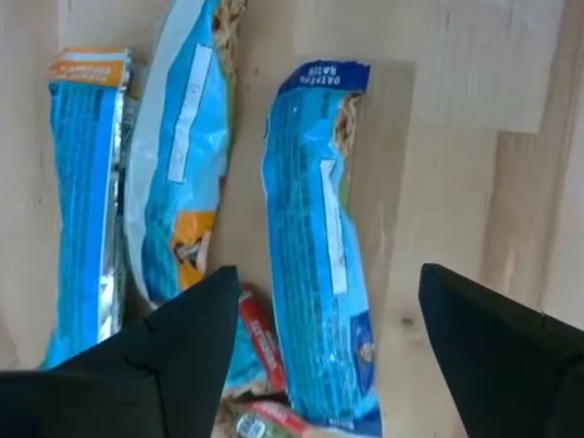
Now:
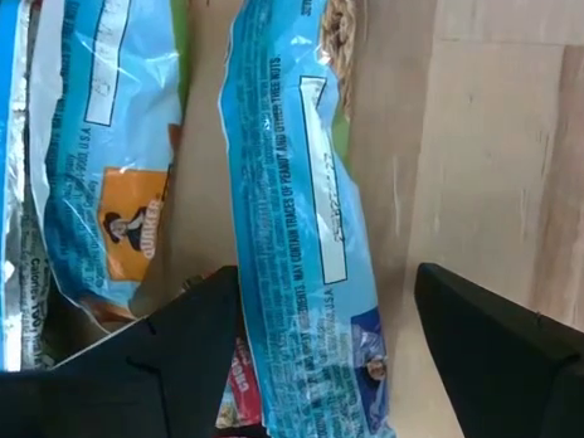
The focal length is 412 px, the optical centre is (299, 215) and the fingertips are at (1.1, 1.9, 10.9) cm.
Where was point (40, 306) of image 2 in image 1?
[121, 308]
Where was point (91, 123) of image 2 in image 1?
[170, 182]
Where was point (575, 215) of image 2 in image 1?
[505, 245]
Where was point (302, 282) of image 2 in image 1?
[318, 293]
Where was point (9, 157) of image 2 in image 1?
[107, 204]
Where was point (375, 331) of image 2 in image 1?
[366, 327]
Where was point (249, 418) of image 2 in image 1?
[277, 388]
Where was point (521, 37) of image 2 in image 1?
[470, 124]
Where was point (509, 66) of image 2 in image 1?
[461, 143]
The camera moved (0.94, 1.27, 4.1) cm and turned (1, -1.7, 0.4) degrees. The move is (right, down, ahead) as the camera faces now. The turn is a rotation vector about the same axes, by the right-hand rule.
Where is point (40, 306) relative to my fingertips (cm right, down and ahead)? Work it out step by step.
Same point in image 1: (121, 308)
Lens distortion: small
Without the rotation = (121, 308) rotated by (-1, 1.7, -0.4) degrees = (135, 316)
Shift in x = 135 − 40 = 95 px
Pixels from centre = 135 − 299 = -164 px
Depth = (focal length × move right − pixels from centre × move ahead) / shift = (412 × 0.94 − (-164) × 4.1) / 95 = (387.28 − (-672.4)) / 95 = 1059.68 / 95 = 11.2 cm
Right of the camera = (x − centre x) × depth / focal length = (40 − 299) × 11.2 / 412 = -7.0 cm
Down from the camera = (y − centre y) × depth / focal length = (306 − 215) × 11.2 / 412 = 2.5 cm
From the fingertips = (right, down, depth) − fingertips = (-7.0, 2.5, 11.2) − (1.1, 1.9, 10.9) = (-8.1, 0.6, 0.3) cm
If I closed now, would that point be between the fingertips? no
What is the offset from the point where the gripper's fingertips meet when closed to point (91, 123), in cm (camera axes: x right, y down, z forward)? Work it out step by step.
Same point in image 1: (170, 182)
Lens distortion: small
Without the rotation = (170, 182) rotated by (-1, 1.7, -0.4) degrees = (183, 190)
Shift in x = 183 − 91 = 92 px
Pixels from centre = 183 − 299 = -116 px
Depth = (focal length × move right − pixels from centre × move ahead) / shift = (412 × 0.94 − (-116) × 4.1) / 92 = (387.28 − (-475.6)) / 92 = 862.88 / 92 = 9.4 cm
Right of the camera = (x − centre x) × depth / focal length = (91 − 299) × 9.4 / 412 = -4.7 cm
Down from the camera = (y − centre y) × depth / focal length = (123 − 215) × 9.4 / 412 = -2.1 cm
From the fingertips = (right, down, depth) − fingertips = (-4.7, -2.1, 9.4) − (1.1, 1.9, 10.9) = (-5.8, -4.0, -1.5) cm
If I closed now, would that point be between the fingertips? no
